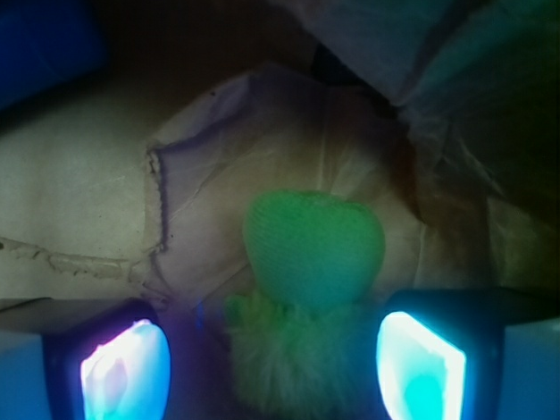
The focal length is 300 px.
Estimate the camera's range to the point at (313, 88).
~0.096 m
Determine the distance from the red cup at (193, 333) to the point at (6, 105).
no red cup in this image
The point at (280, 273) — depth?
~0.086 m
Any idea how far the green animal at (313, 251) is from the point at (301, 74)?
~0.056 m
